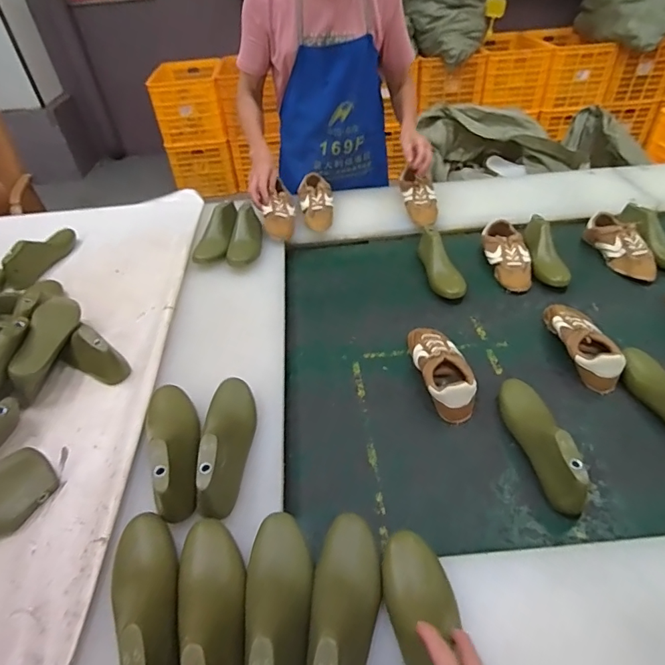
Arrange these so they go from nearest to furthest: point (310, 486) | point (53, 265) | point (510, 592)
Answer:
point (510, 592), point (310, 486), point (53, 265)

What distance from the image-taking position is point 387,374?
0.878 metres

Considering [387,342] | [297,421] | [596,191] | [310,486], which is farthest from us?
[596,191]

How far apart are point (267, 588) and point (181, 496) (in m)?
0.174

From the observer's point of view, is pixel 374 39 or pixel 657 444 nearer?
pixel 657 444

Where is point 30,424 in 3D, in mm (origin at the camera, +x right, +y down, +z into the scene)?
(-516, 157, 770)

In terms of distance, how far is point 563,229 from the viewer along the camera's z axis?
1203 mm

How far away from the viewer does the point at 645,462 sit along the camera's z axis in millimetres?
708

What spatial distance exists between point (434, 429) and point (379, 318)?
31.0 centimetres

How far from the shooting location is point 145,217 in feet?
4.405

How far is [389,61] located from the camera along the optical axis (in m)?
1.248

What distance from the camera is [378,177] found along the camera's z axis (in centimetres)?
143.9

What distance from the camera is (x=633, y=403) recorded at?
31.43 inches

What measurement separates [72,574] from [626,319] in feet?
3.560

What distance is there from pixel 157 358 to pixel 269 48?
0.867m

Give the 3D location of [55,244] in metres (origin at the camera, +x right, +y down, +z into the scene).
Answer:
(-0.720, -0.229, 1.173)

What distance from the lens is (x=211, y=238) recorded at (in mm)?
1122

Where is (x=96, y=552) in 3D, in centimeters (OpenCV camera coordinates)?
(-31.2, 29.1, 59.5)

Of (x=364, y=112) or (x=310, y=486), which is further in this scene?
(x=364, y=112)

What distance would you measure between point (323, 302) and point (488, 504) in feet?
1.831

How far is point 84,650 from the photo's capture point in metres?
0.521

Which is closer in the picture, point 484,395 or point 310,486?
point 310,486

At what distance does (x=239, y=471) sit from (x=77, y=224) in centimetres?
97.7
